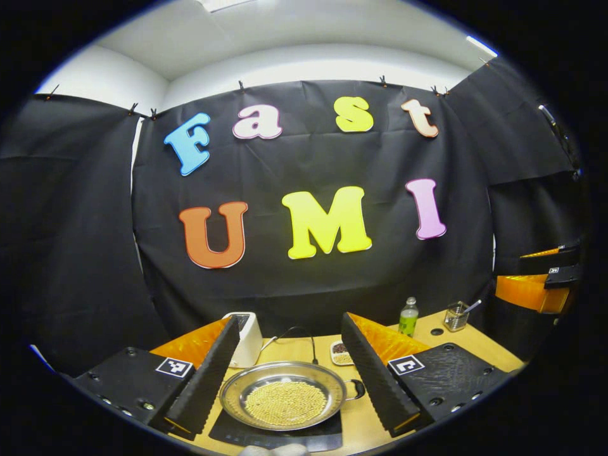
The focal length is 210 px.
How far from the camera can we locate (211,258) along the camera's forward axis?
29.20 inches

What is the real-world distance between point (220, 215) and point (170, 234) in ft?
0.856

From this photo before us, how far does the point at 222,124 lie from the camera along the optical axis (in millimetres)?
751

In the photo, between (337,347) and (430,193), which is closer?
(337,347)

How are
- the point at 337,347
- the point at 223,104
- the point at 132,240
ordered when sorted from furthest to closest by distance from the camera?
the point at 223,104
the point at 132,240
the point at 337,347

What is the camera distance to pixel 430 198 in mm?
730

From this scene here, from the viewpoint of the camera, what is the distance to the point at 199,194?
752 mm

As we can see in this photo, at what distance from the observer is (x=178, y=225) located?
0.743m

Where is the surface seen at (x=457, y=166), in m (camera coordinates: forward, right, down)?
(0.705, 0.722, -0.328)

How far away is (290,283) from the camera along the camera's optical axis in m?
0.742

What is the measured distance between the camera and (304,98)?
750 millimetres

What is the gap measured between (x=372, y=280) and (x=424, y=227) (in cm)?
32.8

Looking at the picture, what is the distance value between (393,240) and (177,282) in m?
0.922

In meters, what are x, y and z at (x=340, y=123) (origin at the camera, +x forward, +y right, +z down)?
(0.749, 0.161, -0.506)

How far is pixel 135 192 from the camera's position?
732 mm

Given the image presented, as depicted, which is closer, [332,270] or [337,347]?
[337,347]

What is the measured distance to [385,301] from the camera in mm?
738

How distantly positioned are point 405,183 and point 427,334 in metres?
0.660

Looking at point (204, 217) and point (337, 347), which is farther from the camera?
point (204, 217)

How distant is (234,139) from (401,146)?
2.350 ft

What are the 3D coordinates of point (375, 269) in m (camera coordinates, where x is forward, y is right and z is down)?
(0.740, 0.281, 0.182)

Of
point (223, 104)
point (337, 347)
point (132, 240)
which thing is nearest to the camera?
point (337, 347)

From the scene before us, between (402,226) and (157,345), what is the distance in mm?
1238
